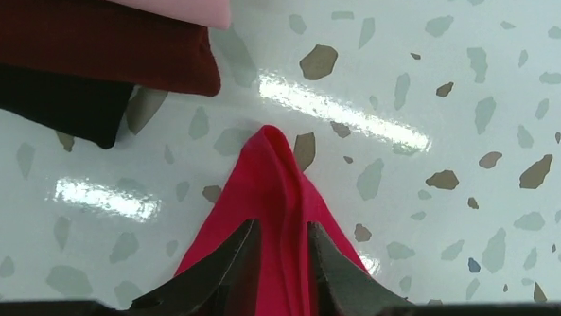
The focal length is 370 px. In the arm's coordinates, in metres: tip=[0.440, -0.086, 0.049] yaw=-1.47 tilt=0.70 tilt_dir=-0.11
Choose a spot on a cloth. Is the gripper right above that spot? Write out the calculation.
Cloth: at (52, 28)
Spot straight below the gripper: (274, 208)
Gap right in the picture ≈ -0.071 m
Gap up in the picture ≈ 0.071 m
Picture right, in the arm's axes = (cos(yaw), sin(yaw)) = (cos(-1.47), sin(-1.47)) = (0.101, -0.995)
Picture up, in the arm's axes = (-sin(yaw), cos(yaw)) = (0.995, 0.101)
Move = gap right × picture right + gap up × picture up = -0.071 × (0.101, -0.995) + 0.071 × (0.995, 0.101) = (0.063, 0.078) m
Target = tip + move = (0.440, -0.086) + (0.063, 0.078) = (0.503, -0.008) m
Length of the move = √(0.063² + 0.078²) = 0.100 m
Lined up (within 0.02 m)? 0.100 ≥ 0.02, so no
